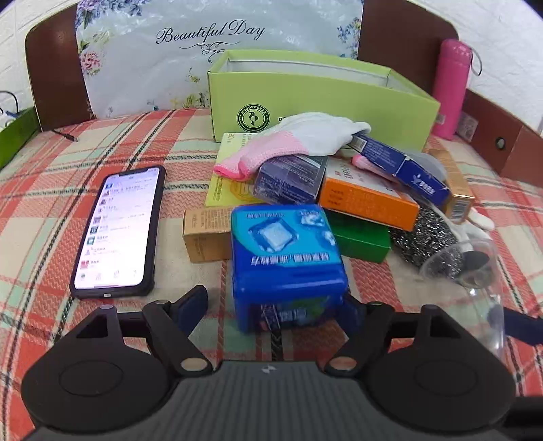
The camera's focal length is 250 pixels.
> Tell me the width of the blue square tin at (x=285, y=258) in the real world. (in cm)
Best guess: 5.3 cm.
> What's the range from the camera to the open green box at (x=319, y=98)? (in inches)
9.5 in or so.
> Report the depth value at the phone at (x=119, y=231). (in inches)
It's 7.2 in away.
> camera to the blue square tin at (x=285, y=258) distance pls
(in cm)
The blue square tin at (x=285, y=258) sits about 11.9 cm away.
